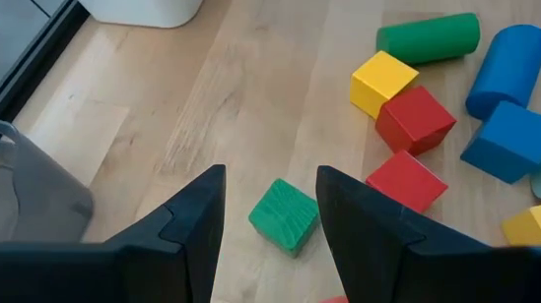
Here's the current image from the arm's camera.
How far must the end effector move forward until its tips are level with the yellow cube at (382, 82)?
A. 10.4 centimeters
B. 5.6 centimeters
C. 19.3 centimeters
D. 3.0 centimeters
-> A
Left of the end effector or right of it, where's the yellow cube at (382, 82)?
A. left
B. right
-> B
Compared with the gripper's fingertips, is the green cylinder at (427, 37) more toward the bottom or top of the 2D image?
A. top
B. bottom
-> A
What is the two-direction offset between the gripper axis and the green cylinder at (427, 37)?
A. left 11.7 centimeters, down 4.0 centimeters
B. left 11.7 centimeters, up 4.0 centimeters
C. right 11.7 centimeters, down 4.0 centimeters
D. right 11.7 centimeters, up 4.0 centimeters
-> D
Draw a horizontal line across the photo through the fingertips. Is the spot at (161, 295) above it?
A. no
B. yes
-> A
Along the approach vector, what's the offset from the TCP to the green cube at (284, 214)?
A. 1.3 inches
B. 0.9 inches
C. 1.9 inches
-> C
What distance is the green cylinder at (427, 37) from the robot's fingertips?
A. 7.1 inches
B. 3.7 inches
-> A
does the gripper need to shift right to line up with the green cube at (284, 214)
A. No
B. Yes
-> B
